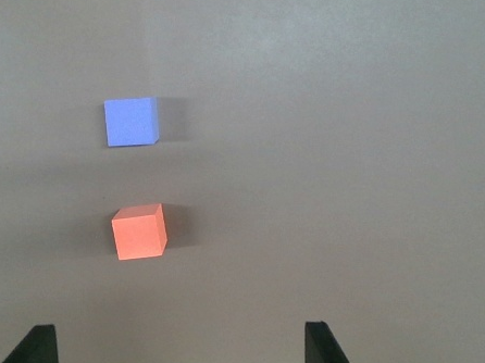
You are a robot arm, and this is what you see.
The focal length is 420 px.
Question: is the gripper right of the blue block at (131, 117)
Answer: Yep

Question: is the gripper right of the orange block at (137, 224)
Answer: Yep

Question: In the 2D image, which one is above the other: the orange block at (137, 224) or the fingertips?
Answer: The orange block at (137, 224)

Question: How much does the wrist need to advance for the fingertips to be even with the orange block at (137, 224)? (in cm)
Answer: Around 41 centimetres

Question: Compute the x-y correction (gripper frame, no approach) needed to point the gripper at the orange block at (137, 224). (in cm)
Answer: 8 centimetres left, then 5 centimetres down

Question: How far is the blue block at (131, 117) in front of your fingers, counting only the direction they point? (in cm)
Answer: Around 40 centimetres

